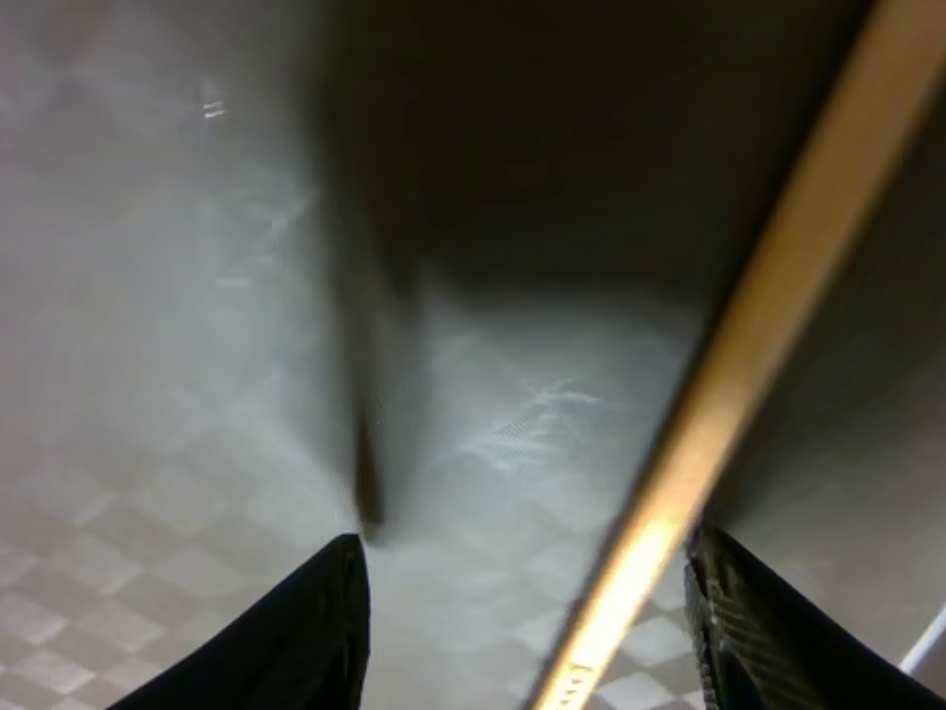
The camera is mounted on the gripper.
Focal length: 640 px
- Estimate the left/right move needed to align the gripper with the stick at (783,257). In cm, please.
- right by 3.1 centimeters
